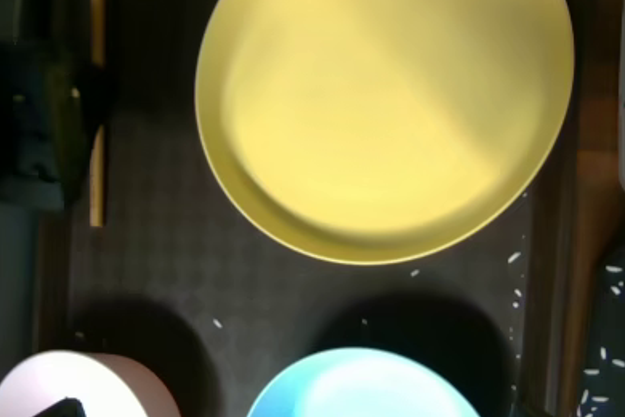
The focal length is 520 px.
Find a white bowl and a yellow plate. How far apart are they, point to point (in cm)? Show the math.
White bowl: pixel (143, 411), depth ≈ 26.4 cm
Yellow plate: pixel (385, 74), depth ≈ 27.1 cm
Difference in the image plane ≈ 21.3 cm
Depth difference = 27.1 - 26.4 = 0.7 cm
Total distance = sqrt(difference in the image plane^2 + depth difference^2) = sqrt(21.3^2 + 0.7^2) = 21.3 cm
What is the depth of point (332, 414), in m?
0.280
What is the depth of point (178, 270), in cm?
31.0
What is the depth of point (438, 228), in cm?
25.9
